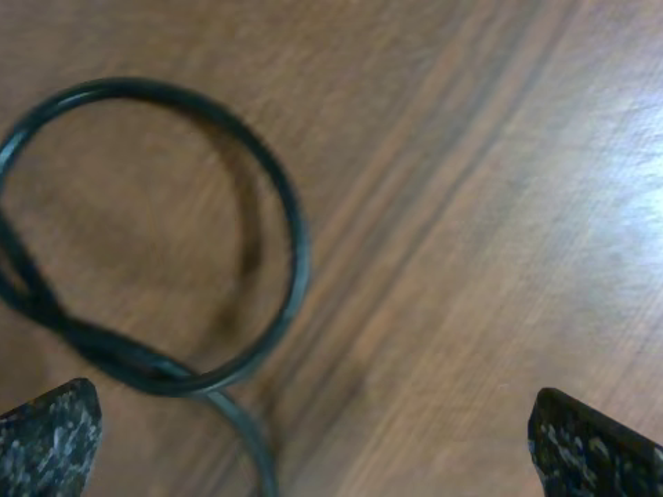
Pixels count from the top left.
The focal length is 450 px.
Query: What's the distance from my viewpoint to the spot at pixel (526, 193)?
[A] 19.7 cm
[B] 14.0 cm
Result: [B] 14.0 cm
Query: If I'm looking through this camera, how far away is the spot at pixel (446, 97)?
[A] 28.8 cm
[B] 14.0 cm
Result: [B] 14.0 cm
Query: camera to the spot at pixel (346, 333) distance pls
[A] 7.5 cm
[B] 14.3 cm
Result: [B] 14.3 cm
